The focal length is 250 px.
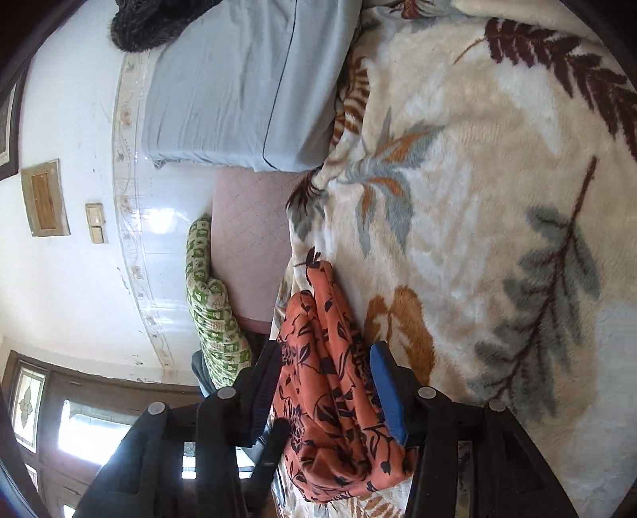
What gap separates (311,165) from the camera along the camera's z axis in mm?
288

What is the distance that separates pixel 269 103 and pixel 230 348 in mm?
583

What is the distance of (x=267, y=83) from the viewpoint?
0.212m

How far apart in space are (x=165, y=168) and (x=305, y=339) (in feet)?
2.295

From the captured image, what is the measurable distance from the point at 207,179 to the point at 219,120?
1.519ft

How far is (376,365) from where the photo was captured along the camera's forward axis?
0.346 ft

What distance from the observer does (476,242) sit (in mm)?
127

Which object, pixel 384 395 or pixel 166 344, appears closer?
pixel 384 395

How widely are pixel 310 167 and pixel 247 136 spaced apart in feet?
0.301

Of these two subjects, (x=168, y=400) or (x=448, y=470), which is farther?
(x=168, y=400)

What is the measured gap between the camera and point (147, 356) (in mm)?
1138

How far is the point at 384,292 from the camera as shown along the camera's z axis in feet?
0.723

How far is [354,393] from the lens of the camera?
19.1cm

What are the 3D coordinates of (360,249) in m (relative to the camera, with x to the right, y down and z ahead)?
(0.039, -0.033, 0.258)

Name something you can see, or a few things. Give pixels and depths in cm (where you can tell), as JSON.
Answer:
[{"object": "blanket", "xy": [498, 239], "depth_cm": 11.3}, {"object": "garment", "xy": [331, 395], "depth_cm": 22.3}, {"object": "white tiled wall", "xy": [80, 259]}]

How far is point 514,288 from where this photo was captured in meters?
0.103

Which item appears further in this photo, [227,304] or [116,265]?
[116,265]

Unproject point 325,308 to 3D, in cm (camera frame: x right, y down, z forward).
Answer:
(0.2, 3.1, 26.5)
